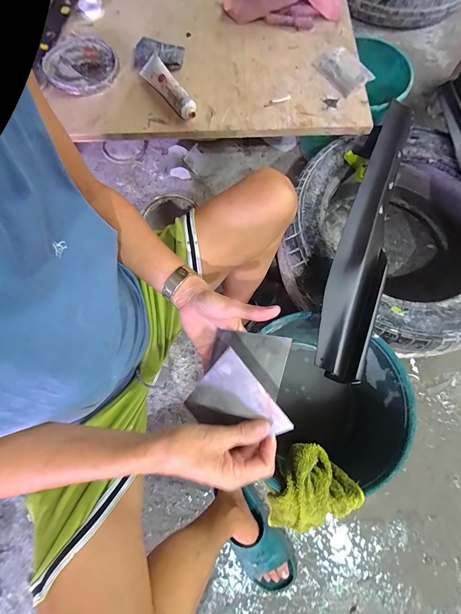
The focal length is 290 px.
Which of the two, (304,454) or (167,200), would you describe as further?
(167,200)

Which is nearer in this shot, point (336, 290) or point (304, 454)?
point (304, 454)

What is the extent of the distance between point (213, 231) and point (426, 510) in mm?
831

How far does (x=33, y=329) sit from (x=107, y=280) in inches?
4.87

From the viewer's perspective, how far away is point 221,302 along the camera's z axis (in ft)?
1.18

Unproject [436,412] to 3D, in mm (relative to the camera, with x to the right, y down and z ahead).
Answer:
(541, 278, 756)

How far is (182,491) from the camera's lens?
2.379 ft

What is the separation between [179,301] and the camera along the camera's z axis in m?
0.40

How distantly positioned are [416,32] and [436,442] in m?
1.55

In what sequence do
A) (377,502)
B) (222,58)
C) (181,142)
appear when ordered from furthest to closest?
1. (181,142)
2. (377,502)
3. (222,58)

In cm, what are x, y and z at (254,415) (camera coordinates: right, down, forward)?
(2.7, 12.0, 31.9)

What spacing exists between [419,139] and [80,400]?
964 mm

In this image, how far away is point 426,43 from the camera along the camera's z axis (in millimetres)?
1182

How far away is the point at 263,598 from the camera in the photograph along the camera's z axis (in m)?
0.66

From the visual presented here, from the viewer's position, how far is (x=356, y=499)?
1.418 feet

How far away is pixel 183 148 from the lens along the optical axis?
991 mm

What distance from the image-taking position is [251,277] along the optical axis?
0.59m

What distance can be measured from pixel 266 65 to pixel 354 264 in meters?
0.48

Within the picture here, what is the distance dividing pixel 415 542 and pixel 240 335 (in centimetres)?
74.0

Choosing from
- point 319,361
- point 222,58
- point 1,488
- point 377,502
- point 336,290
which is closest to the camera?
point 1,488

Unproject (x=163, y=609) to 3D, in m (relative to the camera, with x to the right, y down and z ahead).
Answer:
(-0.084, 0.380, 0.361)

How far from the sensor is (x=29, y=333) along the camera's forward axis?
0.850 ft

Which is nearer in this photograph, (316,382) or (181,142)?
(316,382)
